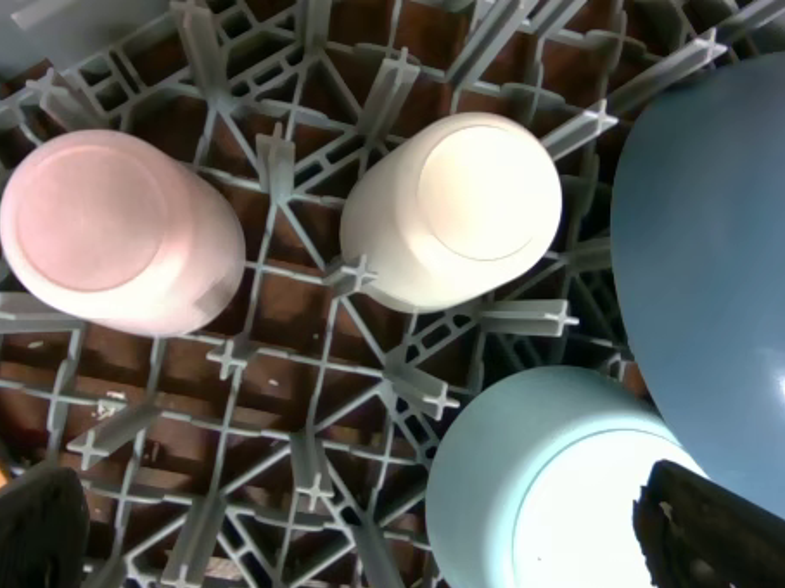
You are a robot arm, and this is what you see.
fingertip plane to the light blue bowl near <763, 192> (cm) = 11.4
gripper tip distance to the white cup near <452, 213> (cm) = 10.8
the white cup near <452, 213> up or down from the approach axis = up
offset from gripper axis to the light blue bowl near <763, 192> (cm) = right by 13.6, up by 2.9
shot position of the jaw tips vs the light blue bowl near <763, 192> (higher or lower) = lower
